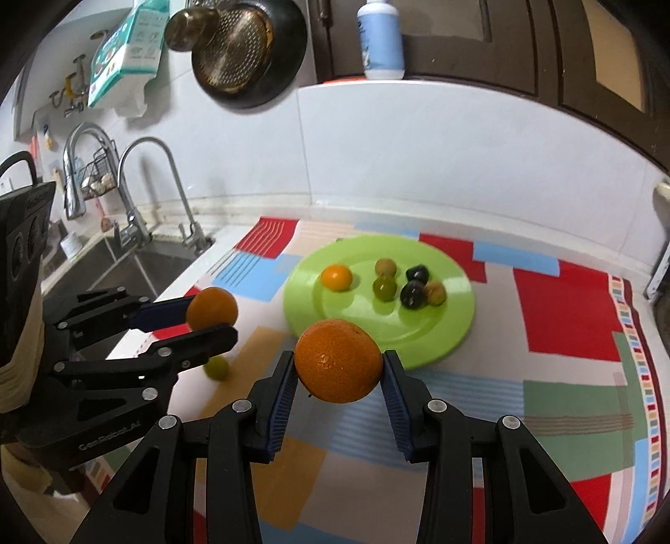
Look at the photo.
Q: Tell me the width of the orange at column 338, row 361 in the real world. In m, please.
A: roughly 0.040 m
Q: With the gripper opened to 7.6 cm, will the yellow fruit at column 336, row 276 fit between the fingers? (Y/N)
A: Y
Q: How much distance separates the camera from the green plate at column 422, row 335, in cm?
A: Estimated at 24.9 cm.
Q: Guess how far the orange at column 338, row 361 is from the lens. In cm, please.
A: About 10.2 cm from the camera.
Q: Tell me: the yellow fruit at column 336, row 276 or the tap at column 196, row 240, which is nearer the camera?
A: Pretty sure it's the yellow fruit.
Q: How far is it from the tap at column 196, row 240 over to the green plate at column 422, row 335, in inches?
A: Around 17.5 in, point to point.
